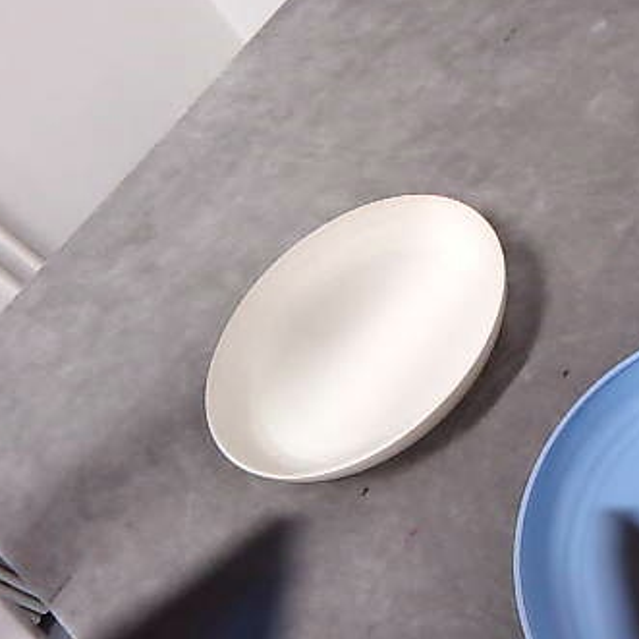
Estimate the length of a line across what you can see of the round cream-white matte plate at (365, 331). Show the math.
Actual span ~ 19.5 cm
Edge pixels: (236, 461), (482, 216)
Apparent span = sqrt((482 - 236)**2 + (461 - 216)**2) = 347 px
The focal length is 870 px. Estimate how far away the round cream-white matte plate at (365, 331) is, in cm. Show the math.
Depth = focal length * actual span / apparent span = 870 * 19.5 / 347 = 48.9 cm
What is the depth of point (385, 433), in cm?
45.3
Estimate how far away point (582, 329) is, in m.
0.449
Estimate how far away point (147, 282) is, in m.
0.680
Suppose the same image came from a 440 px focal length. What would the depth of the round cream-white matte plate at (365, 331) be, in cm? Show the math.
Depth = focal length * actual span / apparent span = 440 * 19.5 / 347 = 24.7 cm
